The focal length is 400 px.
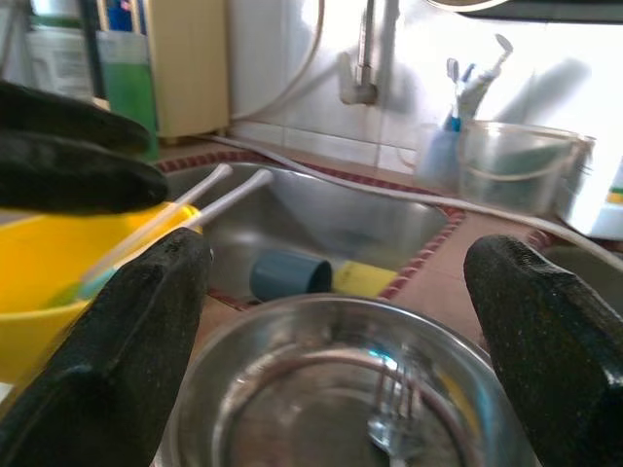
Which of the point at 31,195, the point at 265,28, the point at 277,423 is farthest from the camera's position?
the point at 265,28

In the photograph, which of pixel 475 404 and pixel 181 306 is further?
pixel 475 404

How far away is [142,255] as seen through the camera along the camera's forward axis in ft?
0.26

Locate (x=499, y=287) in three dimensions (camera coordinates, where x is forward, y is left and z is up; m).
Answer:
(0.085, -0.041, -0.013)

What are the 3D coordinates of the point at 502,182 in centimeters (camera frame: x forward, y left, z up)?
(40.9, -20.1, 4.8)

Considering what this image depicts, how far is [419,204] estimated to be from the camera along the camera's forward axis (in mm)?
494

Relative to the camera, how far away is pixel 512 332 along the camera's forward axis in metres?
0.08

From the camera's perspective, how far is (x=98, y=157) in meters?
0.14

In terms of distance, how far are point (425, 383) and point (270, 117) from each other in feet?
1.98

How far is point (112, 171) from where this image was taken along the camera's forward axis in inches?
5.67

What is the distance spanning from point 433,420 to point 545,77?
44.7 centimetres

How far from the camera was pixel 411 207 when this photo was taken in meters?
0.50

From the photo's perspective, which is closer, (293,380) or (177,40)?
(293,380)

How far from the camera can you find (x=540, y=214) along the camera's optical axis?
41.7 centimetres

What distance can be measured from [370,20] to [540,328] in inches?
21.77

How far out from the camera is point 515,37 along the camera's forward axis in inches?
18.25

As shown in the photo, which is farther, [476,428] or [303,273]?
[303,273]

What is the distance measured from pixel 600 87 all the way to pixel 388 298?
1.221 ft

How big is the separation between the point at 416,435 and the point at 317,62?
1.889 feet

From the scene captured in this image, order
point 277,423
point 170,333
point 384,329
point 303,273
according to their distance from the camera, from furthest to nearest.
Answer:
point 303,273
point 384,329
point 277,423
point 170,333

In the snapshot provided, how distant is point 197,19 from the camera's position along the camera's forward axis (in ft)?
2.03

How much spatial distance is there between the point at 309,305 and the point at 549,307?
0.16 m

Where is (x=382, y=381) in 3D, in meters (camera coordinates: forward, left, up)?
(0.197, -0.036, -0.078)
